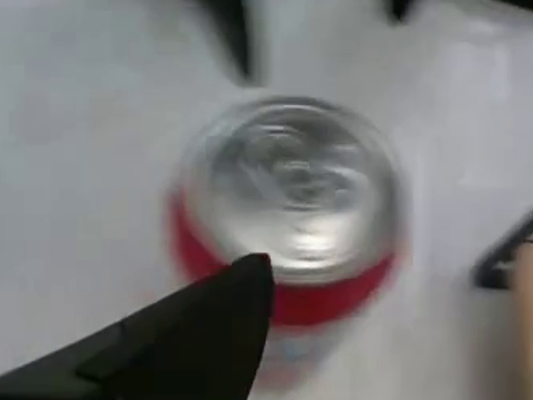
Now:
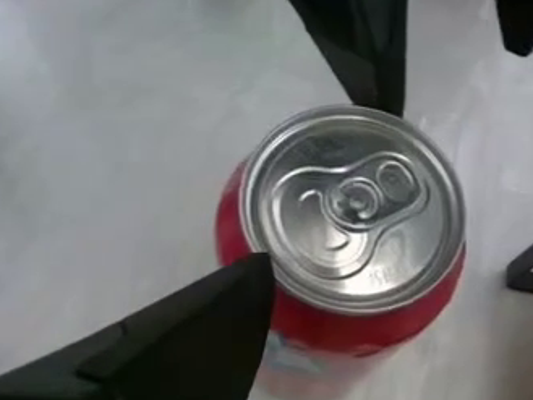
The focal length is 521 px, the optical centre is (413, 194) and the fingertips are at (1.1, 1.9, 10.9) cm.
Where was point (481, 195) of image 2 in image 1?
[440, 193]
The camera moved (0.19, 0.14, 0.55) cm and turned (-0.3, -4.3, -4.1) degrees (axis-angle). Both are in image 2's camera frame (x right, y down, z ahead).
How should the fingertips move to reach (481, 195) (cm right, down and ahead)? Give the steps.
Same point in image 1: (440, 193)
Lens distortion: small
Without the rotation = (440, 193) rotated by (0.3, 4.3, 4.1) degrees = (480, 194)
Disparity in x = 480 − 481 = -1 px, too small to triangulate
Depth ≈ 27.9 cm
Right of the camera = (x − centre x) × depth ÷ focal length = (481 − 413) × 27.9 ÷ 521 = 3.6 cm
Down from the camera = (y − centre y) × depth ÷ focal length = (195 − 194) × 27.9 ÷ 521 = 0.1 cm
From the fingertips = (right, down, depth) − fingertips = (3.6, 0.1, 27.9) − (1.1, 1.9, 10.9) = (2.5, -1.8, 17.0) cm
Between the fingers? no
